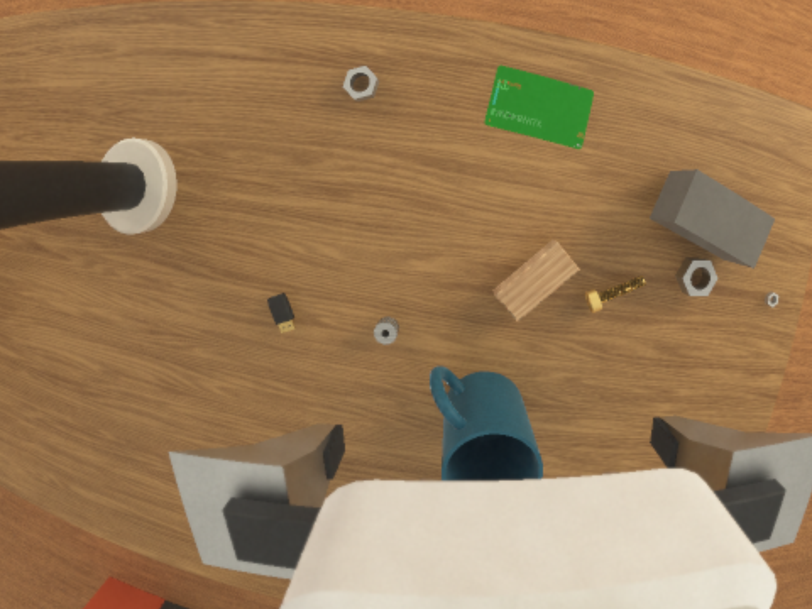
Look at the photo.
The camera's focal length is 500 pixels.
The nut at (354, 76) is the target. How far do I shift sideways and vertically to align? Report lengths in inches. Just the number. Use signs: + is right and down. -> [-4.0, -6.3]
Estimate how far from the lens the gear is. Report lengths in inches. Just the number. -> 16.5
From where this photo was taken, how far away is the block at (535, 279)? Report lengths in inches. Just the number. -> 15.9
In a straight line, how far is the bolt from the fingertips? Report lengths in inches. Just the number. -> 12.0
